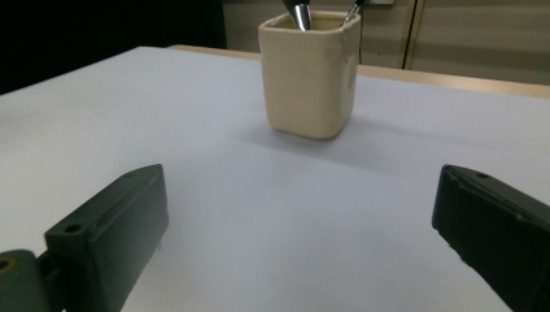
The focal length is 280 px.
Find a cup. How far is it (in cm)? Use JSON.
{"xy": [310, 59], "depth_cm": 24.0}
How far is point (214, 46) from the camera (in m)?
1.403
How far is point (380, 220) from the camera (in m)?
0.206
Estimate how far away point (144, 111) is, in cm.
38.1
